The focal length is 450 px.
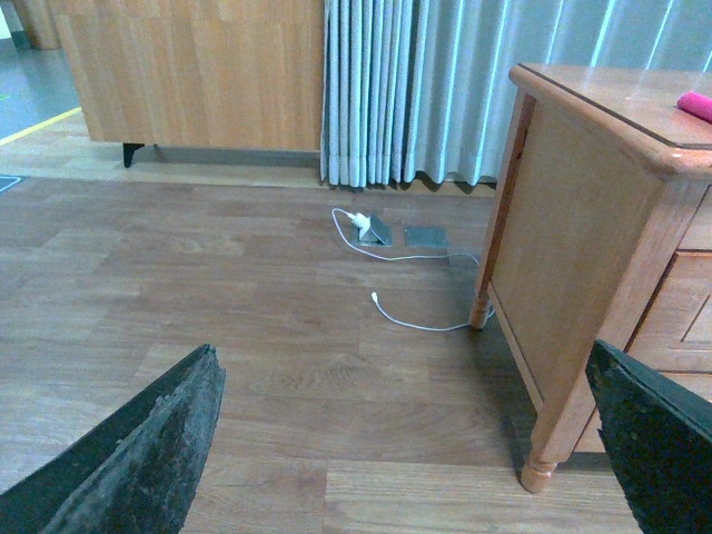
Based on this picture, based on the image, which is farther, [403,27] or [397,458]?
[403,27]

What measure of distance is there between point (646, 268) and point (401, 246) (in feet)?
2.871

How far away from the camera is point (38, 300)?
995 mm

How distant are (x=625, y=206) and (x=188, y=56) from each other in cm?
146.1

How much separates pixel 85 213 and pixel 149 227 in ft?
0.773

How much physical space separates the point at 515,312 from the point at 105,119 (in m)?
1.565

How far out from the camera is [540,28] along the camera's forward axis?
1.362 m

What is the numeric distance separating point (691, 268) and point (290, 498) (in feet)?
1.870

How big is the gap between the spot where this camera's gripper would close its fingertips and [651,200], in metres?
0.375

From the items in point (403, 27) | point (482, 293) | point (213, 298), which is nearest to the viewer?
point (482, 293)

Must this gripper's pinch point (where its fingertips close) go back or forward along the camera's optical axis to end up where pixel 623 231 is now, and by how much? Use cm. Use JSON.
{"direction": "forward", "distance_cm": 31.3}

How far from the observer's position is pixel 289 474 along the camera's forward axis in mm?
667

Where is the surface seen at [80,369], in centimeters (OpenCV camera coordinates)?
(-52.3, 18.3, 83.6)

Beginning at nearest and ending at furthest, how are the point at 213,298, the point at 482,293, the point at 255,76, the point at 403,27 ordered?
the point at 482,293 < the point at 213,298 < the point at 403,27 < the point at 255,76

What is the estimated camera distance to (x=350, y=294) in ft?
3.489

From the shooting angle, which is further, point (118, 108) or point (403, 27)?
point (118, 108)

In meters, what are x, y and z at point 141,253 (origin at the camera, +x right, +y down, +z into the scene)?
(-0.570, -0.054, 1.177)

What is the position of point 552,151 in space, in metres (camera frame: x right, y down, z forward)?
(0.267, -0.165, 0.599)

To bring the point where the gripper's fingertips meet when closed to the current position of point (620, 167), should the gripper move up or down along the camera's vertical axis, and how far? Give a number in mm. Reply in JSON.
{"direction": "up", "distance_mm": 120}

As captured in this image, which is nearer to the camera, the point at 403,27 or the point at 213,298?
the point at 213,298

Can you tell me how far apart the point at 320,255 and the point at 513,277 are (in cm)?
58.2

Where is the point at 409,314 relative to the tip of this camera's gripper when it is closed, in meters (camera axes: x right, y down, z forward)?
(0.113, 0.074, 0.911)

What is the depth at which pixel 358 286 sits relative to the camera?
1.091 meters

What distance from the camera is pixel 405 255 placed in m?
1.230

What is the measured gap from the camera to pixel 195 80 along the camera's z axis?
1.489m

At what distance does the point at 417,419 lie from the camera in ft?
2.505

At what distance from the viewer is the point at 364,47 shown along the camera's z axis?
133.2 cm
